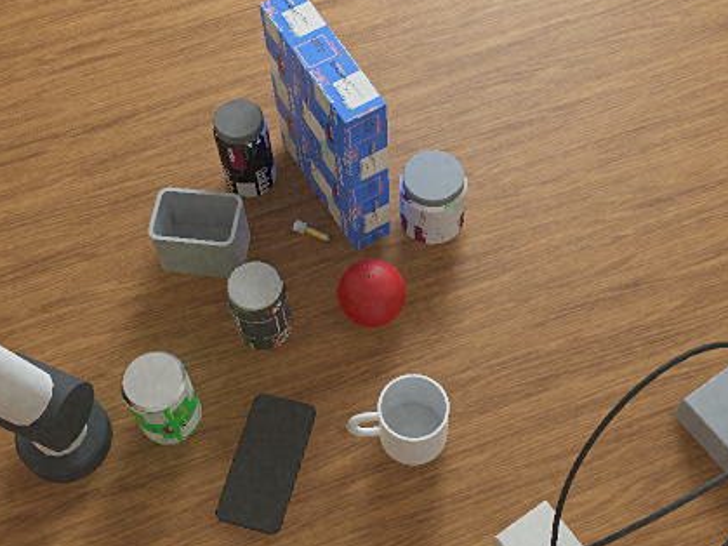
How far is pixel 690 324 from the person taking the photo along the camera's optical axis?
4.375 feet

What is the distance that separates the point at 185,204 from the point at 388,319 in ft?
0.993

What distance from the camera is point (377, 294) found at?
50.68 inches

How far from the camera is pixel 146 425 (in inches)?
48.37

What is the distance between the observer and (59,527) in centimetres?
123.8

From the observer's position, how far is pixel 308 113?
1287 mm

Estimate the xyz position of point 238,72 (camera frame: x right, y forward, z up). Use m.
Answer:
(-0.179, 1.552, 0.286)

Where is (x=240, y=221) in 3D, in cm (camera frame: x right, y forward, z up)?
(-15.3, 134.8, 6.4)

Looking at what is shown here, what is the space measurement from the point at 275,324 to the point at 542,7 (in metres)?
0.652

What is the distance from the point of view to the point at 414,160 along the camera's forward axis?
134.3 cm

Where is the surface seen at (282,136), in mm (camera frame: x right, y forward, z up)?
(-111, 1473, 185)

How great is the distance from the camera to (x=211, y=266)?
1368mm

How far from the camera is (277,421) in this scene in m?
1.282

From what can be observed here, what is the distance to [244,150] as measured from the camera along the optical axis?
1.349 metres

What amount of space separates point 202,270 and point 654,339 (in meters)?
0.566
